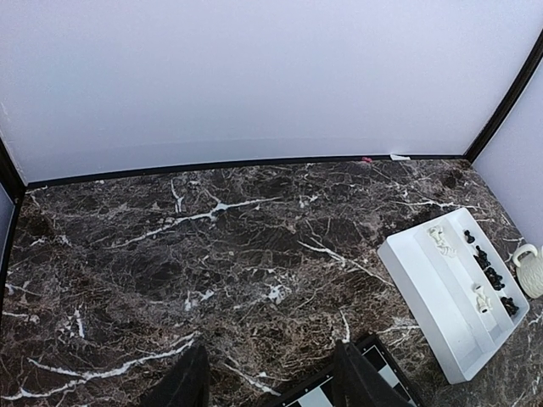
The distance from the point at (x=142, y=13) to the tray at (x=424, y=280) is 58.6 cm.
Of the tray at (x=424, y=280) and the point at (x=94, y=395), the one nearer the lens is the point at (x=94, y=395).
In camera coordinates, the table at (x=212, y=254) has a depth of 40.2 cm.
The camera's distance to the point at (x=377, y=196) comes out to 54.2 cm.
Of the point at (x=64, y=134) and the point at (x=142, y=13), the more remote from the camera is the point at (x=64, y=134).
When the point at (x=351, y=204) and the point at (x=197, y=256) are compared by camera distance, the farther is the point at (x=351, y=204).
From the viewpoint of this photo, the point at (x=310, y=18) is 36.9 cm away.
